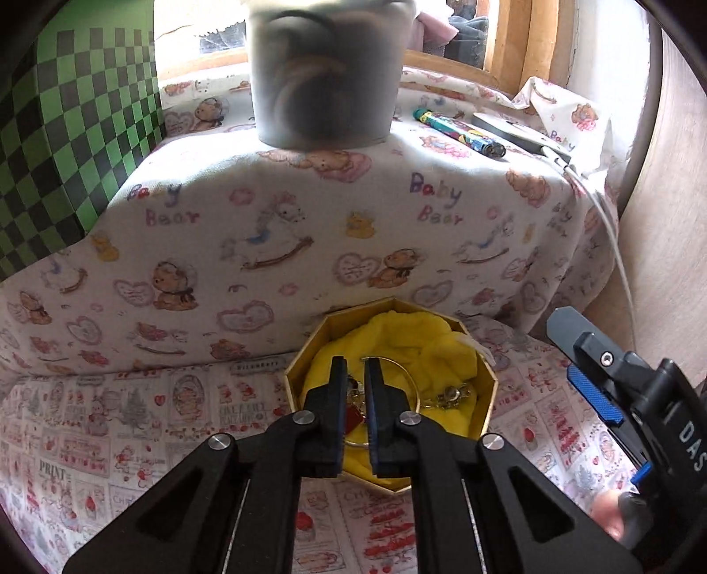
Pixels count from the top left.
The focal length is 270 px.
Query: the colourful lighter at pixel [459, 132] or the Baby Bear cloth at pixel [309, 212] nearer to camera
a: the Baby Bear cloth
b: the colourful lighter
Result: a
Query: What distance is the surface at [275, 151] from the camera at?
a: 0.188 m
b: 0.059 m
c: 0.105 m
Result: c
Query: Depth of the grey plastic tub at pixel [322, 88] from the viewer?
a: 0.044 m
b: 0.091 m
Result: b
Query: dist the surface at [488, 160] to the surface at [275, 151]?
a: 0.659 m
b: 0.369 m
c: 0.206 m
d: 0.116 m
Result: d
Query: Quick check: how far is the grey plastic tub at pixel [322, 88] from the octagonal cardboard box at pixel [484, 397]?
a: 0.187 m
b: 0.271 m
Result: a
